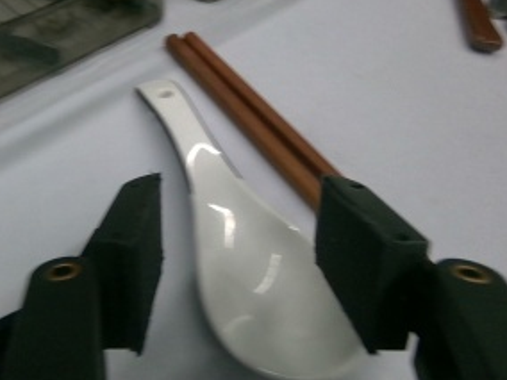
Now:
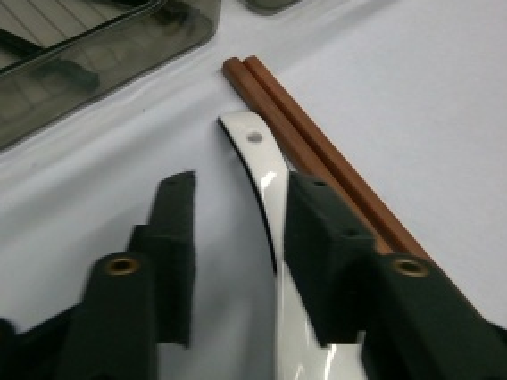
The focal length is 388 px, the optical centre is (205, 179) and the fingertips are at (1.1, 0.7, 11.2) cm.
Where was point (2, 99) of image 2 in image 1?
out of view
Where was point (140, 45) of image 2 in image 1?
[92, 25]
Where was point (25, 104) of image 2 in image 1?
out of view
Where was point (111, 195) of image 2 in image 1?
[72, 146]
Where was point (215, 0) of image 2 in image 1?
out of view
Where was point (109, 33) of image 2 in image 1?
[60, 11]
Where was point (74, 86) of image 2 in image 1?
[36, 60]
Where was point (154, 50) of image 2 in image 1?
[107, 30]
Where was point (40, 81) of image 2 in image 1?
[5, 55]
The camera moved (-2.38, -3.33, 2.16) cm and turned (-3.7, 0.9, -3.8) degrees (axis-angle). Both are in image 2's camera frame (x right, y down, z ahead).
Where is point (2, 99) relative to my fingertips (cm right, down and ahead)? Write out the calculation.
Same point in image 1: out of view, so can't triangulate
Estimated depth ≈ 12.0 cm
Right of the camera = (x - centre x) * depth / focal length = (2 - 205) * 12.0 / 388 = -6.3 cm
Down from the camera = (y - centre y) * depth / focal length = (99 - 179) * 12.0 / 388 = -2.5 cm
Offset = (right, down, depth) - fingertips = (-6.3, -2.5, 12.0) - (1.1, 0.7, 11.2) = (-7.4, -3.2, 0.8) cm
Would closing now pinch that exact spot? no
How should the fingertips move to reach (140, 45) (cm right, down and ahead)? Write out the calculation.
Same point in image 1: (92, 25)
Lens distortion: small
With the camera's turn undone = (92, 25) rotated by (3.7, -0.9, 3.8) degrees = (94, -13)
Parallax in y = -13 - 45 = -58 px
Pixels from centre = -13 - 179 = -192 px
Depth = (focal length * move down - pixels from centre * move ahead) / parallax = (388 * (-3.33) - (-192) * 2.16) / (-58) = (-1292.04 - (-414.72)) / (-58) = -877.32 / (-58) = 15.1 cm
Right of the camera = (x - centre x) * depth / focal length = (140 - 205) * 15.1 / 388 = -2.5 cm
Down from the camera = (y - centre y) * depth / focal length = (45 - 179) * 15.1 / 388 = -5.2 cm
Offset = (right, down, depth) - fingertips = (-2.5, -5.2, 15.1) - (1.1, 0.7, 11.2) = (-3.6, -5.9, 3.9) cm
Would closing now pinch that exact spot? no
